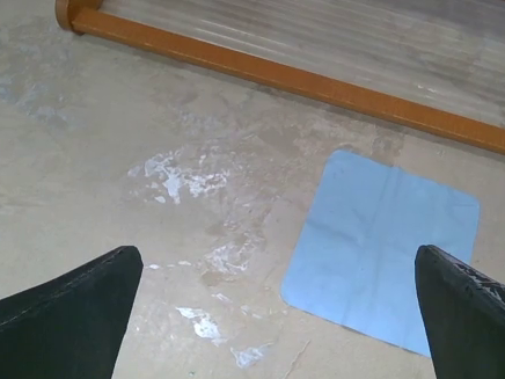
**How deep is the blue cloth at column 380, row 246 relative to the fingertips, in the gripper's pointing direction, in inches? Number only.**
4.7

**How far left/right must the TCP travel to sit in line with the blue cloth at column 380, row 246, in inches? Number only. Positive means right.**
2.8

